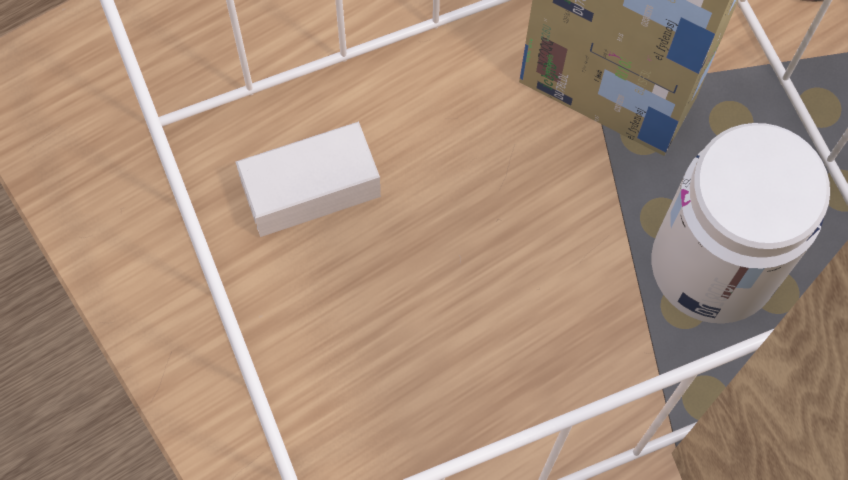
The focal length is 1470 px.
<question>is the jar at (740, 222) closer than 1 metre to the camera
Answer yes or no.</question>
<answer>yes</answer>
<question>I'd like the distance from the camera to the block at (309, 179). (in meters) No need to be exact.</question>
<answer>0.72 metres</answer>
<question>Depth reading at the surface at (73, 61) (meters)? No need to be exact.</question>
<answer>0.77 metres</answer>
